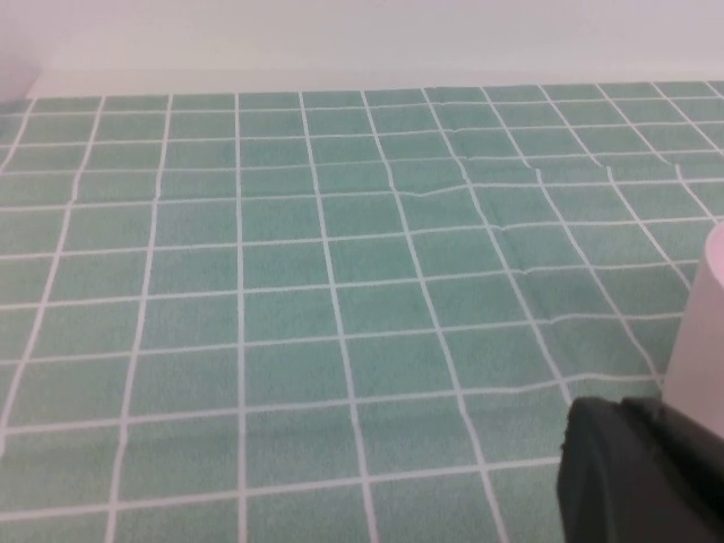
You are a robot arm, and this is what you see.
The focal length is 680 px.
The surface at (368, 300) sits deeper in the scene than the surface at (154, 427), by 6.5 centimeters.
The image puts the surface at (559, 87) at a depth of 57.2 centimeters.
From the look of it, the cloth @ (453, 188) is 43.7 centimeters from the camera.
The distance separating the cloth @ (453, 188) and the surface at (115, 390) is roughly 24.2 centimeters.
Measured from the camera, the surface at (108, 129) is 47.9 centimeters away.
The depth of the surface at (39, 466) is 26.6 centimeters.
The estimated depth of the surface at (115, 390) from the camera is 29.6 centimeters.
